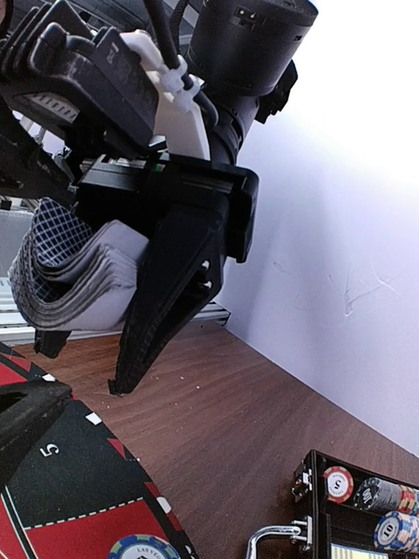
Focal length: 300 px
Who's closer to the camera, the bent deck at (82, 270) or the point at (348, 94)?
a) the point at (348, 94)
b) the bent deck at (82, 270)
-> b)
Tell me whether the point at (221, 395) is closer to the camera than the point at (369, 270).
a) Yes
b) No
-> a)
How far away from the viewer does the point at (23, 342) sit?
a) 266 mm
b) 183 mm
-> a)
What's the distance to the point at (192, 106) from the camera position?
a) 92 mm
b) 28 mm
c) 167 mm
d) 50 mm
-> a)
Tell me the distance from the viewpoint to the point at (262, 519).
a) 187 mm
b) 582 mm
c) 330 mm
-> a)
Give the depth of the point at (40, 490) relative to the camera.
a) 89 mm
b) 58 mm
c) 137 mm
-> c)
